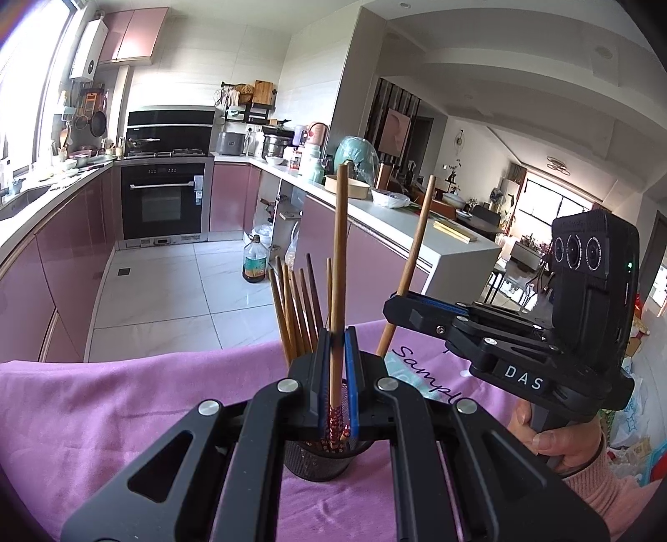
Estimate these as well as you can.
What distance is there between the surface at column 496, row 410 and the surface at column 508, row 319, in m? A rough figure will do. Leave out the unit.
0.30
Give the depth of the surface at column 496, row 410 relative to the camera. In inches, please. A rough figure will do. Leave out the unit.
13
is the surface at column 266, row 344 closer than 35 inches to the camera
yes
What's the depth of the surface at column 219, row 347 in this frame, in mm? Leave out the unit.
1214
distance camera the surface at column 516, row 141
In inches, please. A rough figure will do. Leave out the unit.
146
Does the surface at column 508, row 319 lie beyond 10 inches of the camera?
no
